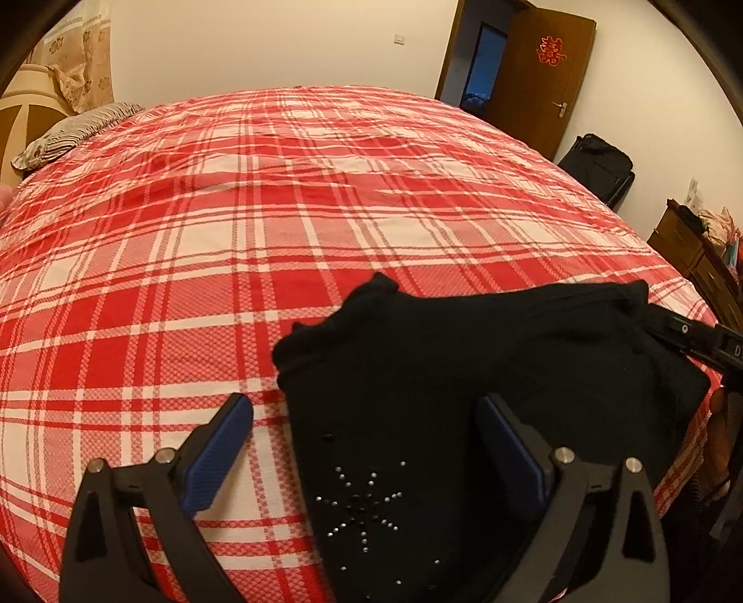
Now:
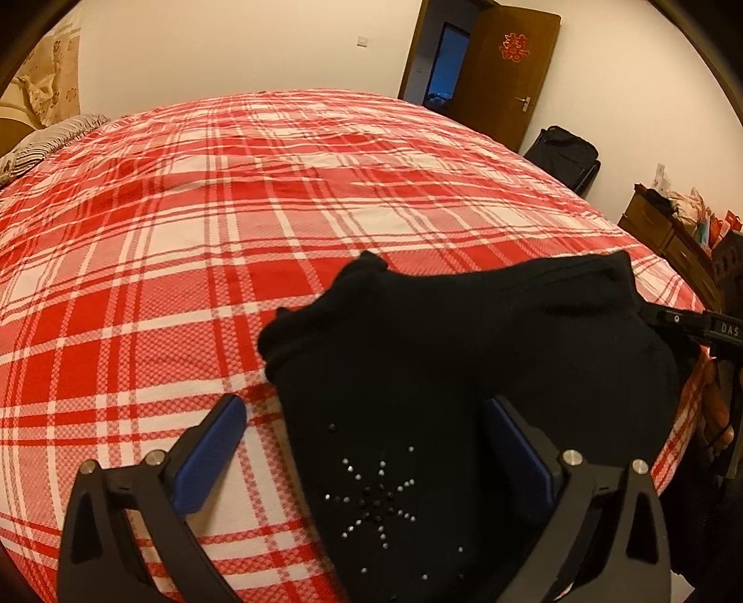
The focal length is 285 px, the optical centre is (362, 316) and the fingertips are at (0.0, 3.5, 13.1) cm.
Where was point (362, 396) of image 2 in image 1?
[364, 411]
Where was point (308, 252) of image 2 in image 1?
[330, 262]
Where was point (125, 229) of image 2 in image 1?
[155, 228]
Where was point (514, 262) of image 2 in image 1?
[535, 283]
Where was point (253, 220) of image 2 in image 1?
[280, 226]
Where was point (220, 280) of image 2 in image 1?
[244, 286]
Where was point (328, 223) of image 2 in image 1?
[353, 233]
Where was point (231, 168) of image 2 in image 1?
[262, 170]
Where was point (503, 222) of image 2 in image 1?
[529, 238]
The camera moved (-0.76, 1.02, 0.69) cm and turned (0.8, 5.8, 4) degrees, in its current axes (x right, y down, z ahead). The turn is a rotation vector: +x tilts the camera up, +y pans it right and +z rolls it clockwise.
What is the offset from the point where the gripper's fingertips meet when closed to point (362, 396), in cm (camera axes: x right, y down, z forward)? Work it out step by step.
Same point in image 1: (364, 411)
Lens distortion: small
Without the rotation = (364, 411) rotated by (-0.8, -5.8, -4) degrees = (342, 416)
Parallax in x = 342 - 362 = -20 px
Pixels from centre = 342 - 362 = -20 px
Depth = (focal length · move right - pixels from centre · move ahead) / parallax = (285 · (-0.76) - (-20) · 0.69) / (-20) = (-216.6 - (-13.8)) / (-20) = -202.8 / (-20) = 10.1 cm
Right of the camera = (x - centre x) · depth / focal length = (362 - 362) · 10.1 / 285 = 0.0 cm
Down from the camera = (y - centre y) · depth / focal length = (396 - 316) · 10.1 / 285 = 2.8 cm
Offset = (right, down, depth) - fingertips = (0.0, 2.8, 10.1) - (0.0, 3.5, 13.1) = (0.0, -0.7, -3.0) cm
Is that point where the fingertips would close? maybe
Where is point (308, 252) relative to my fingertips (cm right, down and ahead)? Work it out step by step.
Same point in image 1: (330, 262)
Lens distortion: small
Without the rotation = (330, 262) rotated by (-0.8, -5.8, -4) degrees = (297, 269)
Parallax in y = 269 - 252 = 17 px
Pixels from centre = 269 - 316 = -47 px
Depth = (focal length · move down - pixels from centre · move ahead) / parallax = (285 · 1.02 - (-47) · 0.69) / 17 = (290.7 - (-32.43)) / 17 = 323.13 / 17 = 19.0 cm
Right of the camera ≈ -3.7 cm
Down from the camera ≈ -4.4 cm
Offset = (right, down, depth) - fingertips = (-3.7, -4.4, 19.0) - (0.0, 3.5, 13.1) = (-3.7, -7.9, 5.9) cm
Is that point where the fingertips would close? no
